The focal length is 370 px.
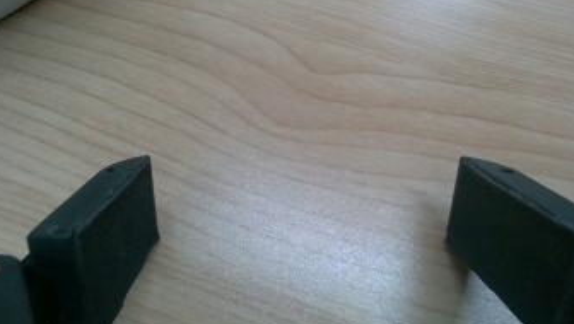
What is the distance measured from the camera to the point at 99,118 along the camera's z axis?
11.9cm

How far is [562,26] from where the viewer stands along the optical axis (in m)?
0.144

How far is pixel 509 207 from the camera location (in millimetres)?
74

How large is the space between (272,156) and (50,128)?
0.073m

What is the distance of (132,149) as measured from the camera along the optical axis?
0.375 feet

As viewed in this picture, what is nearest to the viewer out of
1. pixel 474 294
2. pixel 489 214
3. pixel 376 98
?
pixel 489 214

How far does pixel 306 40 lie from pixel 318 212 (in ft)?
0.219

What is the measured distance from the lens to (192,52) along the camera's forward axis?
0.133 meters

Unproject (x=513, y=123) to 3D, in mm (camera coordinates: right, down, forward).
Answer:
(73, -13, 123)

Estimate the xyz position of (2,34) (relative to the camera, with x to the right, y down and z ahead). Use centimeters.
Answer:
(-10.8, -4.8, 13.4)

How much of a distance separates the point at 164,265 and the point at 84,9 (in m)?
0.109

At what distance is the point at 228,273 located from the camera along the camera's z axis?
9.8 cm

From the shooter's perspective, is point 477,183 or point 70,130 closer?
point 477,183

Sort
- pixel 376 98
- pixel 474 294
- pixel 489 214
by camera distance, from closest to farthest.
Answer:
pixel 489 214 → pixel 474 294 → pixel 376 98

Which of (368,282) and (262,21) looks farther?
(262,21)

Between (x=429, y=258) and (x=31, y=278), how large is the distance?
0.302ft

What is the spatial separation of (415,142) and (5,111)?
0.443 feet

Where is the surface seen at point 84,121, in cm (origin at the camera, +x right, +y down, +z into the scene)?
(-6.6, -1.3, 11.8)

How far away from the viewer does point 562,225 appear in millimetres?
64

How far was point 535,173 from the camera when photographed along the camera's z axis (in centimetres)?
11.5

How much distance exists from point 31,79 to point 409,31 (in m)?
0.138

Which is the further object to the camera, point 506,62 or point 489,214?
point 506,62

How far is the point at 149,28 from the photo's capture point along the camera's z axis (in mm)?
138
